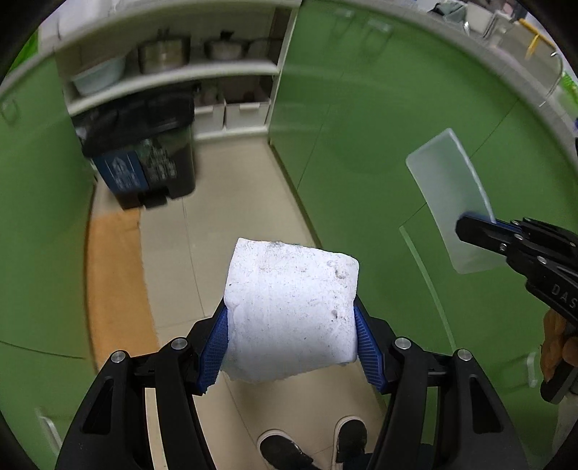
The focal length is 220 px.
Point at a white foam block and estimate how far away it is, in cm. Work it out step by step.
Position in the image: (291, 311)
Endpoints: (227, 310), (354, 315)
Span in pixels = sqrt((354 - 227)**2 + (315 - 310)**2) = 127 px
True span ~ 5.9 cm
Depth = focal length * true span / span in pixels = 220 * 5.9 / 127 = 10.2 cm
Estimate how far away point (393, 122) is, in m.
0.367
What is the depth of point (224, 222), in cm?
82.6
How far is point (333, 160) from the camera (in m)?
0.604
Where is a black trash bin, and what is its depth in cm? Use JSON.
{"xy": [141, 152], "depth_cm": 53.9}
